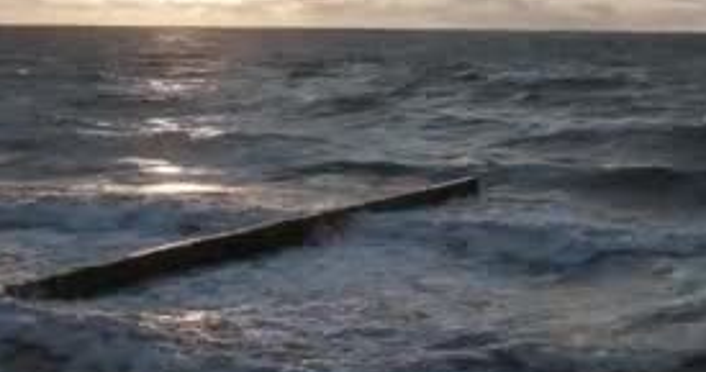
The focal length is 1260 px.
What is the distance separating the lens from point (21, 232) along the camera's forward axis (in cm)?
1645

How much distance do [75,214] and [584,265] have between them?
7.14 metres

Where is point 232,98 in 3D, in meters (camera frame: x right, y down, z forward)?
(-4.46, -3.23, 46.51)

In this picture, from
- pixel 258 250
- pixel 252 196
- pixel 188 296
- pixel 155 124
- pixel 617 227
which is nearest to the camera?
pixel 188 296

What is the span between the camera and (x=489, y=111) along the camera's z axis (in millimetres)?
38435

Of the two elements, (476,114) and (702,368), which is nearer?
(702,368)

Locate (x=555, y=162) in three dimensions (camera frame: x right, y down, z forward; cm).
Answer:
(401, -46, 2495)

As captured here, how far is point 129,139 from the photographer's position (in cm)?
3007

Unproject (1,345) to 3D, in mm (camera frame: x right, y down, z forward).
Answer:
(-2804, 1268, 10050)

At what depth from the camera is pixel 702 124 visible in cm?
3157

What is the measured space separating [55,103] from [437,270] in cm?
3043

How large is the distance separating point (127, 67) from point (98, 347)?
6704 cm

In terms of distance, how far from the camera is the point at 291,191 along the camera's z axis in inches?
837

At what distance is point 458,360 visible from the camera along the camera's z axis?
9875 millimetres

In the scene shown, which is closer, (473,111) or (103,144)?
(103,144)

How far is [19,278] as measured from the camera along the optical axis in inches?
510

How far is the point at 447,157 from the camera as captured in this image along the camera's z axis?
26415 mm

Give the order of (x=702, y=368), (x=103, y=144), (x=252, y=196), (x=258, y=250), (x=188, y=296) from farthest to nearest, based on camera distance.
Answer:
(x=103, y=144)
(x=252, y=196)
(x=258, y=250)
(x=188, y=296)
(x=702, y=368)

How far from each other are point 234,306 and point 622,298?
12.8ft

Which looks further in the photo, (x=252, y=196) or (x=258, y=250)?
(x=252, y=196)

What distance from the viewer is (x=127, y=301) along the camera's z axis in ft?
38.5

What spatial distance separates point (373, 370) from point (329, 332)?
1309 millimetres

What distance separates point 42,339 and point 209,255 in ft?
11.9
